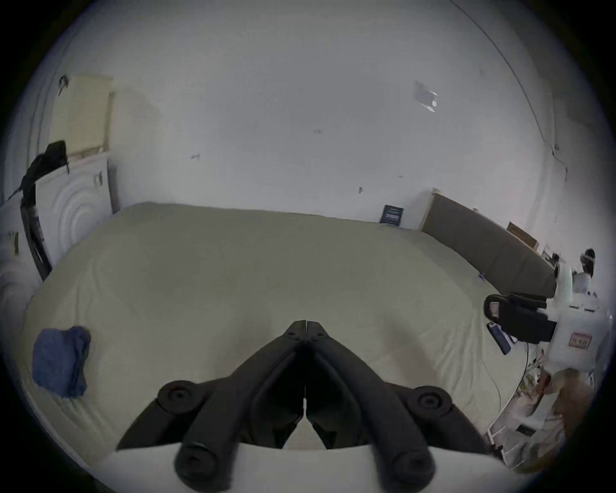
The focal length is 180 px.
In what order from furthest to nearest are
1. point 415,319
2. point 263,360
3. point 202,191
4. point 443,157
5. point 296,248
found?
1. point 443,157
2. point 202,191
3. point 296,248
4. point 415,319
5. point 263,360

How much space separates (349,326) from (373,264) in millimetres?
324

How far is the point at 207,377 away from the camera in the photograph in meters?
0.225

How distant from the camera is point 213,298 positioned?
37.8 centimetres

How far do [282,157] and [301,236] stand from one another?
468 mm

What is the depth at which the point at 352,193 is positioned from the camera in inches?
42.22

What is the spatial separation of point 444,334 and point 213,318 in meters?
0.593

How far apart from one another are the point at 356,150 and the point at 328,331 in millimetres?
965

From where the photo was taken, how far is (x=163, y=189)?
2.661ft

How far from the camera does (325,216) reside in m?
1.116

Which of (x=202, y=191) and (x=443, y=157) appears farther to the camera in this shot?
(x=443, y=157)

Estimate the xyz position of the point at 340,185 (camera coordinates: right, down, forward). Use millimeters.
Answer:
(188, -368, 1031)

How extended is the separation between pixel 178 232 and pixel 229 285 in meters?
0.378

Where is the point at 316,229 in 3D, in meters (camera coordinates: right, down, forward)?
(0.039, -0.084, 0.846)

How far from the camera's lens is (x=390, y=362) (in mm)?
309

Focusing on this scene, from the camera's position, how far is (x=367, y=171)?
1.014 meters

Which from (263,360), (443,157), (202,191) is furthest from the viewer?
(443,157)

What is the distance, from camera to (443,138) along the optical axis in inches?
37.48

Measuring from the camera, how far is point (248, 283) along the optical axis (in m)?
0.450

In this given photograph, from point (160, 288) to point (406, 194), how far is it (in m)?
1.417

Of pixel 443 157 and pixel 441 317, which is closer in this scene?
pixel 441 317

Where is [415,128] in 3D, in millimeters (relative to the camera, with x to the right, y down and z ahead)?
(709, -786, 900)

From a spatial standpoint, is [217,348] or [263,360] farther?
[217,348]
